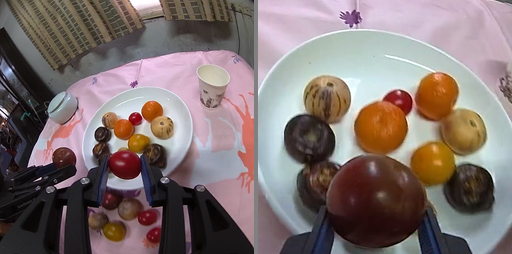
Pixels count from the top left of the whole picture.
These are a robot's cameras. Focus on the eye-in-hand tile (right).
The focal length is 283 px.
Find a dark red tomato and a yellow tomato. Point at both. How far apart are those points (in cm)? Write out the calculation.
Dark red tomato: at (376, 201), depth ≈ 9.7 cm
Yellow tomato: at (433, 163), depth ≈ 22.4 cm
Offset across the image ≈ 4.6 cm
Depth offset = 22.4 − 9.7 = 12.7 cm
Straight-line distance = √(offset across the image² + depth offset²) = √(4.6² + 12.7²) = 13.5 cm
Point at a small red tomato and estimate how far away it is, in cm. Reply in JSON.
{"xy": [398, 100], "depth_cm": 25.9}
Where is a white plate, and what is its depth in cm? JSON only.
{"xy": [283, 79], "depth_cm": 24.5}
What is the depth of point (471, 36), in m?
0.40
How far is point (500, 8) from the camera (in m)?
0.48
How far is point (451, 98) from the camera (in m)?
0.27
